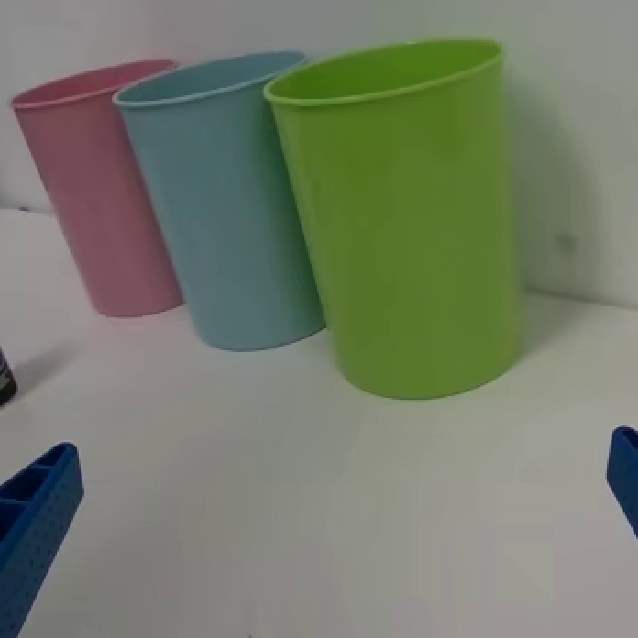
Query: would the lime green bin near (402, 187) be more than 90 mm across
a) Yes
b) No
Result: a) Yes
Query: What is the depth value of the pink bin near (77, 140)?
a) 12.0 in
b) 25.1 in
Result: b) 25.1 in
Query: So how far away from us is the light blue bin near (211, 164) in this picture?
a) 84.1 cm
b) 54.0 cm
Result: b) 54.0 cm
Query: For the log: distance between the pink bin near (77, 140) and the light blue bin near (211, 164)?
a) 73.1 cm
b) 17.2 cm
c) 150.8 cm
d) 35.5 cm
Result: b) 17.2 cm
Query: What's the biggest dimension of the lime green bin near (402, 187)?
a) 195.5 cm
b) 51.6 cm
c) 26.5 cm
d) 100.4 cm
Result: c) 26.5 cm
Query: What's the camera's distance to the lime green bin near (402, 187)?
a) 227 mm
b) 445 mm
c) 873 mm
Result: b) 445 mm
